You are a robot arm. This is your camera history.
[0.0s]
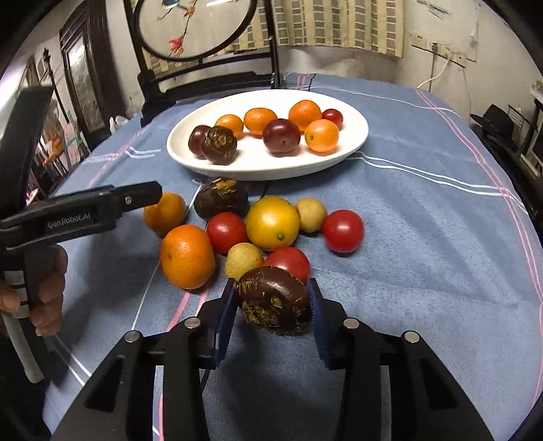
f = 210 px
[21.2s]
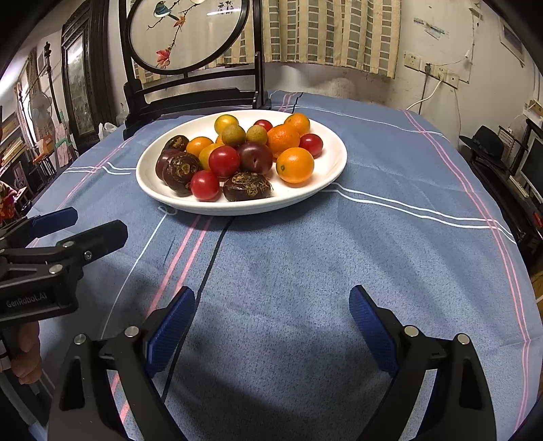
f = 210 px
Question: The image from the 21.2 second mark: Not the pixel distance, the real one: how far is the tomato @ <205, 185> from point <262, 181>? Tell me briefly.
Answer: Around 5.3 centimetres, point to point.

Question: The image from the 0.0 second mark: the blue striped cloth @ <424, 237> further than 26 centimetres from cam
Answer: no

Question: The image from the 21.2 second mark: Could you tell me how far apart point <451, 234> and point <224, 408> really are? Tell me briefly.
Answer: Straight line: 25.5 centimetres.

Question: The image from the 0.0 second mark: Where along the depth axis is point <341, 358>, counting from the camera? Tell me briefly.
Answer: That's 6.2 centimetres.

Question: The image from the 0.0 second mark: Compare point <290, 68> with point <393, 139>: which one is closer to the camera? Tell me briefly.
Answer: Point <393, 139> is in front.

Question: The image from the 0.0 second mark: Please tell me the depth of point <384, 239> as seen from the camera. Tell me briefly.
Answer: It's roughly 14.7 centimetres from the lens.

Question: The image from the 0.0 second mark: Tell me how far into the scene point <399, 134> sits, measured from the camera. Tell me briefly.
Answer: It's 25.1 centimetres away.

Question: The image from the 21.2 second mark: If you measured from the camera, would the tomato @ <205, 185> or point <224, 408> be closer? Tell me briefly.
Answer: Point <224, 408> is closest.

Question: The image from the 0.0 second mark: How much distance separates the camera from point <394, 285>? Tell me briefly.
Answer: About 12.4 centimetres from the camera.

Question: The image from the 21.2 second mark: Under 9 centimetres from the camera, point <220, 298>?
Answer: no

